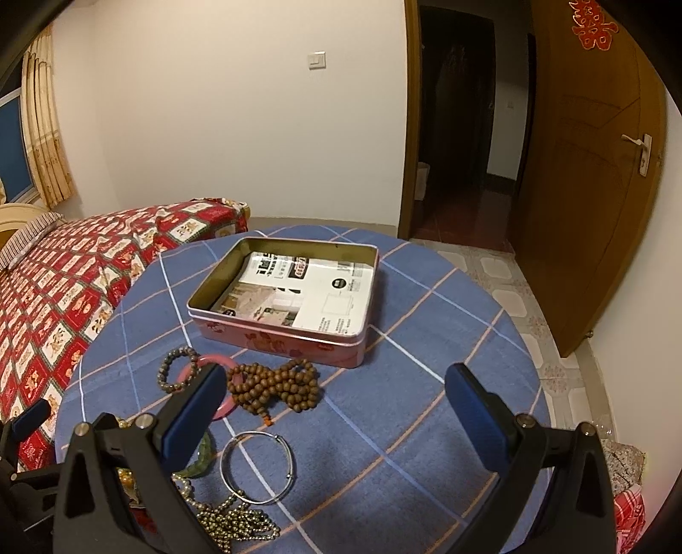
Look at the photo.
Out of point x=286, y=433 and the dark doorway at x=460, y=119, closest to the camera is point x=286, y=433.
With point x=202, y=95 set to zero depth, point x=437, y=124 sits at 1092 mm.
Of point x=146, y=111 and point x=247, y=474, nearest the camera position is point x=247, y=474.
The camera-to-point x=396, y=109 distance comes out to 1013 mm.
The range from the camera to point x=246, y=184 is 1433 mm.
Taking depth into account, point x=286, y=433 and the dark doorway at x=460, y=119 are 2993 mm apart.
